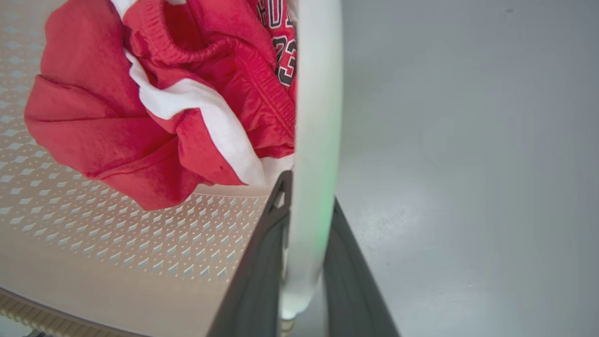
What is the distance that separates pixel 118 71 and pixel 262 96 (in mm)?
112

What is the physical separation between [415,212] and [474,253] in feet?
0.26

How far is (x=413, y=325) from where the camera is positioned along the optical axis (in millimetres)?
291

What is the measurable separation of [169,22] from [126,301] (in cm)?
18.2

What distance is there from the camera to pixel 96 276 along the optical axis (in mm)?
157

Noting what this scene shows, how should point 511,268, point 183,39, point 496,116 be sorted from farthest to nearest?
point 511,268 > point 496,116 > point 183,39

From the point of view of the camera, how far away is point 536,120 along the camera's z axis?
7.68 inches

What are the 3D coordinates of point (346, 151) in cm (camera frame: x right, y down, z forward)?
(4.6, -1.7, 23.4)

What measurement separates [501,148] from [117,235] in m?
0.34

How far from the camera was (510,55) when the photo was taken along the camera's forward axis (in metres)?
0.18

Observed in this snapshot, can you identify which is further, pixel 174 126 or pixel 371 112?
pixel 371 112

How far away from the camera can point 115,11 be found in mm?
175

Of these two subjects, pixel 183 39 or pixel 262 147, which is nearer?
pixel 183 39

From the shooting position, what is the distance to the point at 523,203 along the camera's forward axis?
220mm

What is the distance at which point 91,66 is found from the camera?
0.17 metres

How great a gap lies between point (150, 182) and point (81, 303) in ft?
0.30

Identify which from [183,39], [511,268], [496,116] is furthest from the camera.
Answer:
[511,268]

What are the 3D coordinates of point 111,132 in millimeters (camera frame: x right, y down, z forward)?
(-144, -28, 178)

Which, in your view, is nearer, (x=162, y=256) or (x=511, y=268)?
(x=162, y=256)

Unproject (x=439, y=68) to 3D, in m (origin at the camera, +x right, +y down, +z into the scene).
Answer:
(0.117, -0.084, 0.196)

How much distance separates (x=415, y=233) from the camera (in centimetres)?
25.0

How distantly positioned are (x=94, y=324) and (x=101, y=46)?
188 millimetres

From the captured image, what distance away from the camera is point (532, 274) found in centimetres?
24.2
